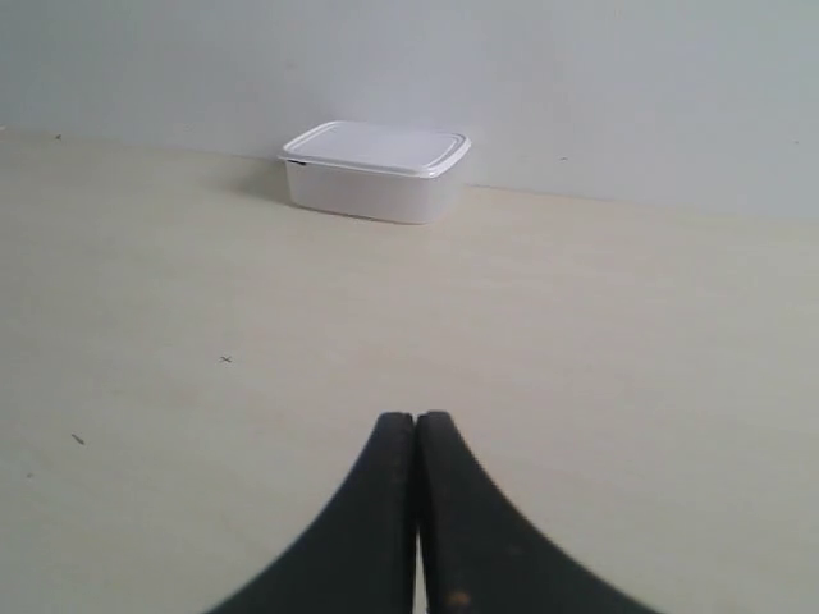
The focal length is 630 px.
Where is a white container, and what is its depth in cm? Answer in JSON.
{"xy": [360, 169], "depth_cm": 61.7}
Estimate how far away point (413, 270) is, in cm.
55.7
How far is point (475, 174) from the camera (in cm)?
73.5
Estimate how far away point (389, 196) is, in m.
0.624
